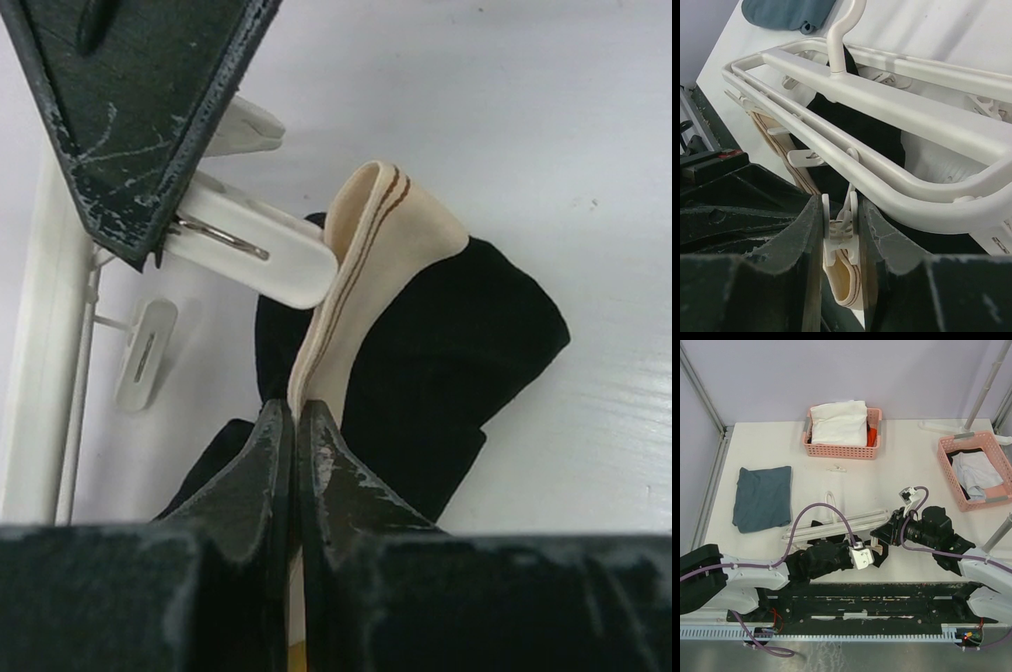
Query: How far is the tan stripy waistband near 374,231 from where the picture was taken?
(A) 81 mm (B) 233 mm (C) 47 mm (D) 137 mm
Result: D
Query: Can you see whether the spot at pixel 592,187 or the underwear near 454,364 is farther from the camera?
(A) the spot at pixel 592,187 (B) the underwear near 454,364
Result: A
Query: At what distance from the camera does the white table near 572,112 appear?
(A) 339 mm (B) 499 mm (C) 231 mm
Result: C
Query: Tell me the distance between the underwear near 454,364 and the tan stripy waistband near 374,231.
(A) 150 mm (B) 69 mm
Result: B
